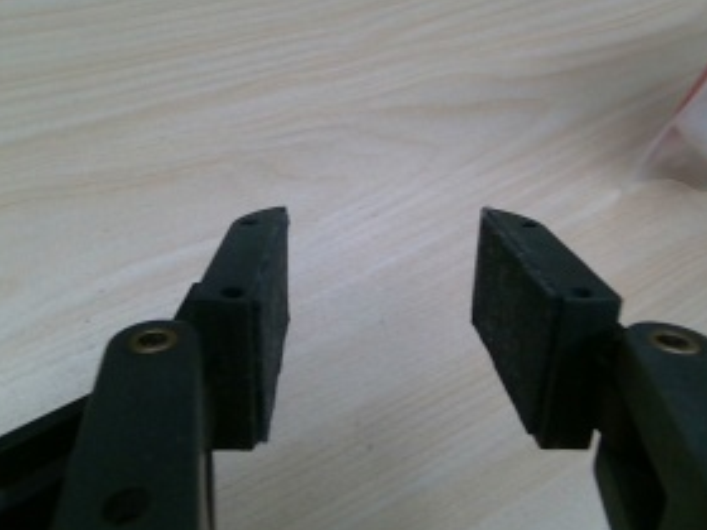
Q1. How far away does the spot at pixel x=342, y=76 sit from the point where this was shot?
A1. 0.213 meters

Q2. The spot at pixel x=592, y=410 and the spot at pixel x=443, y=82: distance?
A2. 0.166 meters

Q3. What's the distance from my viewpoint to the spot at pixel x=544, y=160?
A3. 0.205 meters

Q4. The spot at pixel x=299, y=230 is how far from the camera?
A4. 0.174 meters

